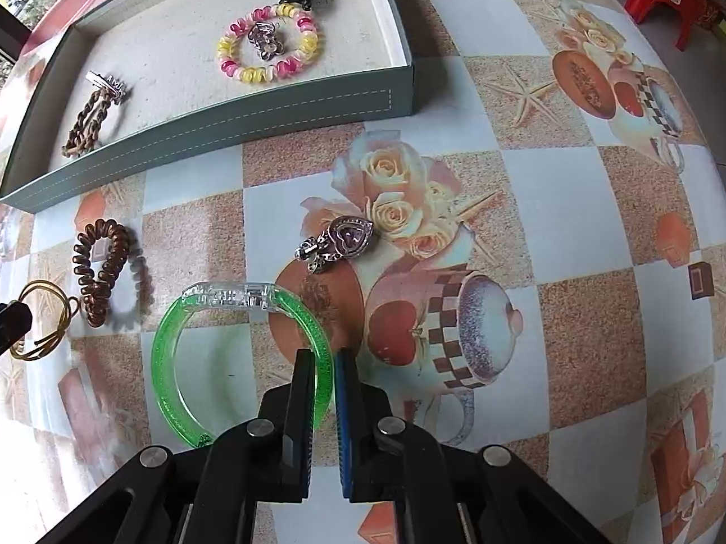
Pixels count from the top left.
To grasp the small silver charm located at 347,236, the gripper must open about 0.015 m.
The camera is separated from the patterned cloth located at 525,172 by 0.139 m.
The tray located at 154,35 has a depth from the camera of 0.210 m.
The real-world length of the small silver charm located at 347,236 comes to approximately 0.032 m.
